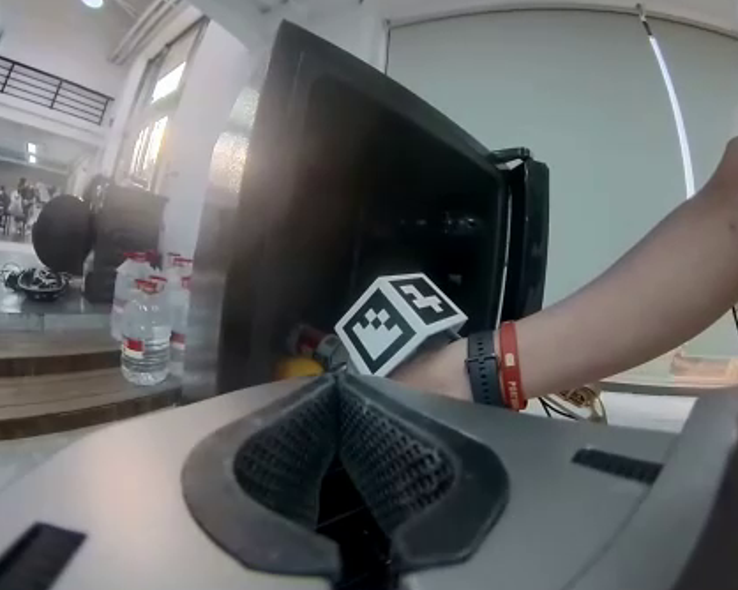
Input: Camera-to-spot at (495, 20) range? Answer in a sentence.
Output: The camera depth at the spot at (495, 20) is 4 ft.
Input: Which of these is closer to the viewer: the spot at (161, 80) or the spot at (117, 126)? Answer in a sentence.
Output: Looking at the spot at (161, 80) and the spot at (117, 126), what sits nearer the lens is the spot at (161, 80).
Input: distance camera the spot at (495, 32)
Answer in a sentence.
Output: The range from the camera to the spot at (495, 32) is 4 ft.
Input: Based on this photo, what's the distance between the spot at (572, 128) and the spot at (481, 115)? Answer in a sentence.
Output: Going straight from the spot at (572, 128) to the spot at (481, 115) covers 2 ft.
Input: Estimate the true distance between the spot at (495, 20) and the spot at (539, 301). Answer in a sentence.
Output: The actual distance between the spot at (495, 20) and the spot at (539, 301) is close to 7 ft.
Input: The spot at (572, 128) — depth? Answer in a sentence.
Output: The estimated depth of the spot at (572, 128) from the camera is 4 ft.
